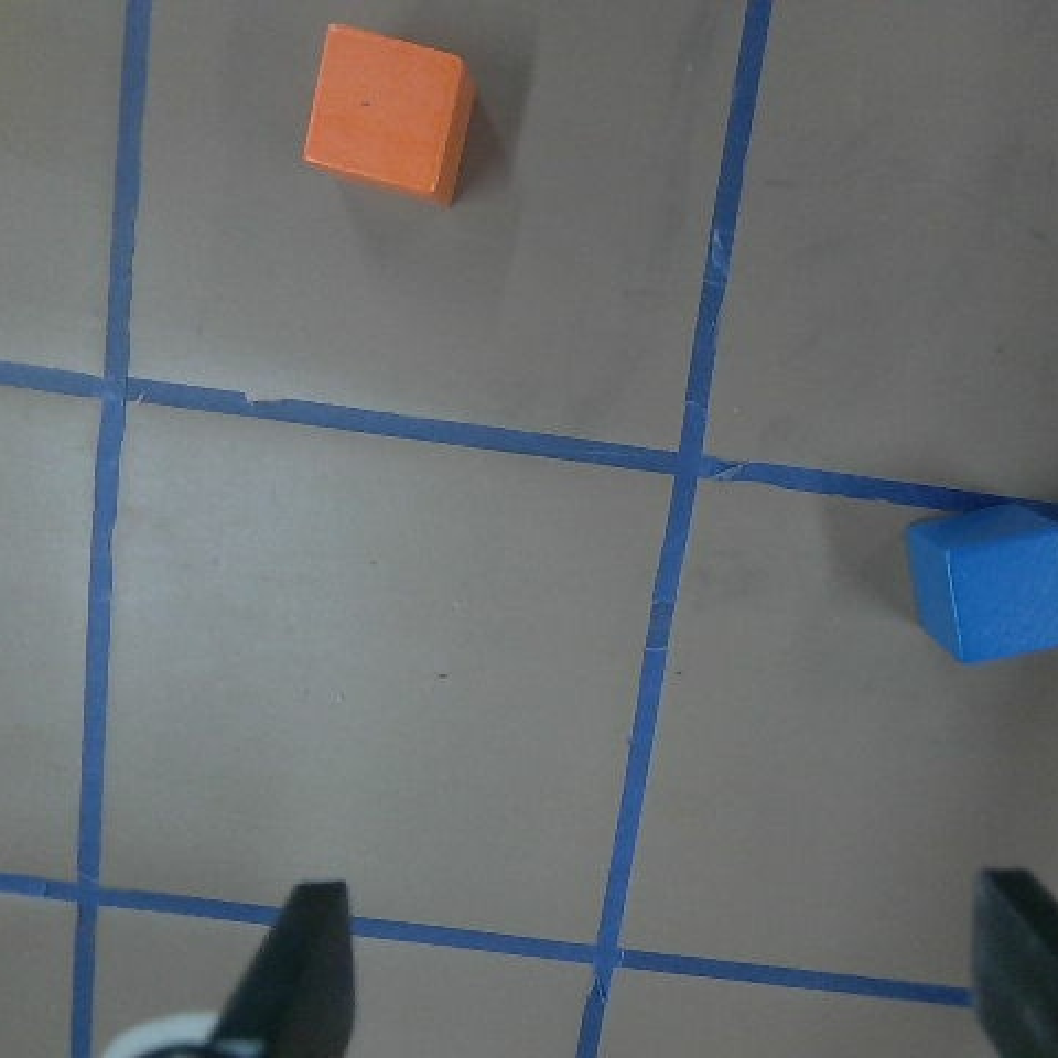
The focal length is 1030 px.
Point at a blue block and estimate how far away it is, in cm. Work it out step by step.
Position in the image: (995, 574)
Endpoints: (982, 511), (1006, 654)
Size in pixels = √((1006 - 982)² + (654 - 511)²) = 145 px
True size ≈ 6.2 cm
Depth = focal length · true size / size in pixels = 1030 · 6.2 / 145 = 44.0 cm
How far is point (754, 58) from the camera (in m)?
0.41
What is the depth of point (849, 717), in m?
0.47
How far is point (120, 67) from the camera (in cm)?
40.8
